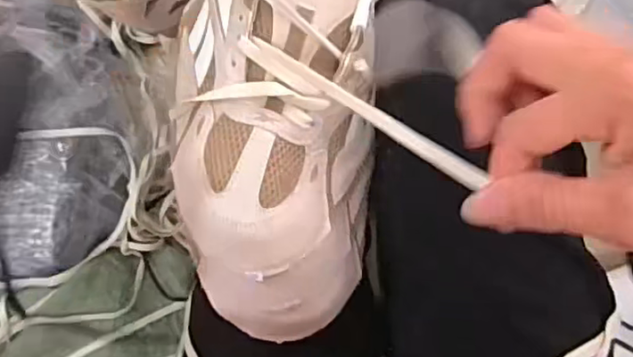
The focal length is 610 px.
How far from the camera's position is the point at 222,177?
0.334m

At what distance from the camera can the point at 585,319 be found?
1.336 ft

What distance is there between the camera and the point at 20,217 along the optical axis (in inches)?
25.95

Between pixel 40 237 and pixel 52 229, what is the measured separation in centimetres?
1.4

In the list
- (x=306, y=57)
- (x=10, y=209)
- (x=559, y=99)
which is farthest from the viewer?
(x=10, y=209)

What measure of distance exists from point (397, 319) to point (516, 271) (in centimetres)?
8.8

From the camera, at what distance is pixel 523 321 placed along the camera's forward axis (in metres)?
0.423

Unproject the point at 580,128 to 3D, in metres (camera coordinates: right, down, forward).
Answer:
(0.092, -0.019, 0.217)

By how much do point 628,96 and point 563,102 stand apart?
22 mm

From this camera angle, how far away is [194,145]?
35.2 centimetres

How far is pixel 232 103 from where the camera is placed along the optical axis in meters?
0.349

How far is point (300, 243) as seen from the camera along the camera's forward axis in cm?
34.4

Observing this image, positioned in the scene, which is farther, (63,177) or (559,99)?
(63,177)

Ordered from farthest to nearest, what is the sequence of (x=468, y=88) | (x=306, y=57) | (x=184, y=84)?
1. (x=184, y=84)
2. (x=306, y=57)
3. (x=468, y=88)

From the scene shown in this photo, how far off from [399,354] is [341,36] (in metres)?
0.227

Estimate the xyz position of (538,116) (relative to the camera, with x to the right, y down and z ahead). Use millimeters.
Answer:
(82, -24, 227)

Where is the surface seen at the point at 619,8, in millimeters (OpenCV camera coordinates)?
(231, -132, 465)

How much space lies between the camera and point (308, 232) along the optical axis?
1.147ft

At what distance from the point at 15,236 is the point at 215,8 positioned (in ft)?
1.411

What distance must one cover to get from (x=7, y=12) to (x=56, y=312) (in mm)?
354

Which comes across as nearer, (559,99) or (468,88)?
(559,99)

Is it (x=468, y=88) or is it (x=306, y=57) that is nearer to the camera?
(x=468, y=88)

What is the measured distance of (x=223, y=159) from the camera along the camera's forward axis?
33.9cm
